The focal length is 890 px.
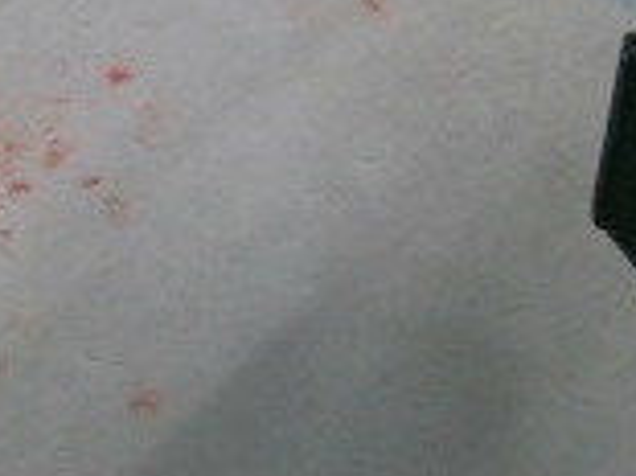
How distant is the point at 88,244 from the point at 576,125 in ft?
0.253

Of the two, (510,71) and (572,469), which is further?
(510,71)

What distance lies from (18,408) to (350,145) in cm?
6.4

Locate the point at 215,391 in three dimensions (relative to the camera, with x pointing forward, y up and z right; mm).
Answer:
(127, -21, -15)

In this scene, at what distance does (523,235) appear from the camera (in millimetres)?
129

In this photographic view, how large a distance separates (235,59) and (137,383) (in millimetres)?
57

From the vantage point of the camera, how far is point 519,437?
0.388 feet

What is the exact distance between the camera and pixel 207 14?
156mm

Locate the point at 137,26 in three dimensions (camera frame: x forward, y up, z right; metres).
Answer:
(0.157, 0.038, -0.033)

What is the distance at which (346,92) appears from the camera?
14.4 centimetres

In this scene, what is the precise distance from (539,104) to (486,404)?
46 mm

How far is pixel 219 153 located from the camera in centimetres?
14.3

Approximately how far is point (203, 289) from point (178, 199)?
16 millimetres

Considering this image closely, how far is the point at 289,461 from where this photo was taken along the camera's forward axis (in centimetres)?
12.2

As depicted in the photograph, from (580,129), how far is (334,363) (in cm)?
5.0

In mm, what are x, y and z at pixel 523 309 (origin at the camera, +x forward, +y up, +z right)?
(125, -9, 27)

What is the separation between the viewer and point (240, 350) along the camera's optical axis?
0.424 ft

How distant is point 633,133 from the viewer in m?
0.099

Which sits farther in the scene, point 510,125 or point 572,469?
point 510,125

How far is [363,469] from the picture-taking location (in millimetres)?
120

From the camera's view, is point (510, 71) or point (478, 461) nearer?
point (478, 461)
